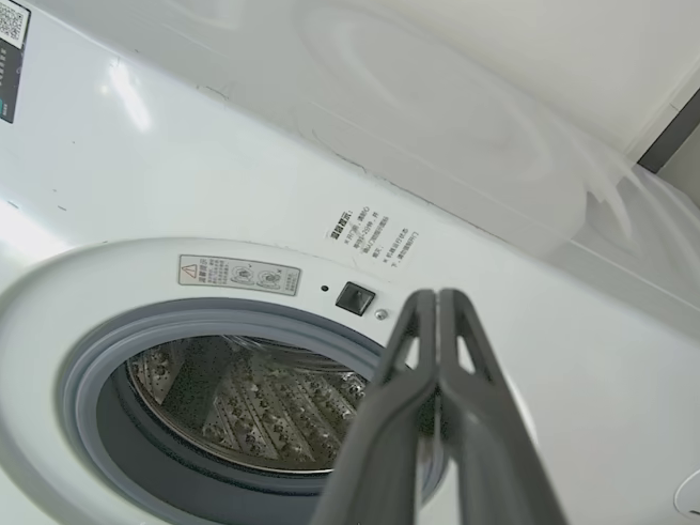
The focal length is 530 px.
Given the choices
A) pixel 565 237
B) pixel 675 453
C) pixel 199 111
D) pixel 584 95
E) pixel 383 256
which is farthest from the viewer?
pixel 584 95

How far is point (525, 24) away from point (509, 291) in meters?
0.633

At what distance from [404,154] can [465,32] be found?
57.8cm

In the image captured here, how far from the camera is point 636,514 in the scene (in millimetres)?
461

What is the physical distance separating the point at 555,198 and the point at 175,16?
31.1 centimetres

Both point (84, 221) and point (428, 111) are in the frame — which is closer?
point (84, 221)

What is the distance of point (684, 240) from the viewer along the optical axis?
0.556 m

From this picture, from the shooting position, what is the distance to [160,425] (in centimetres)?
60.8

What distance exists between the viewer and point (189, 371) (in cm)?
79.2

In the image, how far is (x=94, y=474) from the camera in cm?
54.0

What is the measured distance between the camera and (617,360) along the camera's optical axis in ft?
1.166

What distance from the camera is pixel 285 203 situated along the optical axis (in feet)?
1.043

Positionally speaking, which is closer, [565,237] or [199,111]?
[199,111]

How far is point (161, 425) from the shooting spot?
0.612 metres

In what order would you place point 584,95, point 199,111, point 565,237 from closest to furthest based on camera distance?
point 199,111, point 565,237, point 584,95

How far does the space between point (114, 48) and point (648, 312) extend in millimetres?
356

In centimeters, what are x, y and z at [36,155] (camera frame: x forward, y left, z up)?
(32.4, 17.4, 6.0)

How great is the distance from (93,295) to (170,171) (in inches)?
5.46

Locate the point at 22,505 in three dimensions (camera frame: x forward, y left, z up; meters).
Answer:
(0.554, 0.320, -0.239)

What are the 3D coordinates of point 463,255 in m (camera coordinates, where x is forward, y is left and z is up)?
(0.321, -0.070, 0.005)

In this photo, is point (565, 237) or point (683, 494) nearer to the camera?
point (565, 237)

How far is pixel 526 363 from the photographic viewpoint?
1.199 feet

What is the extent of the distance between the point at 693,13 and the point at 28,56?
86.1cm
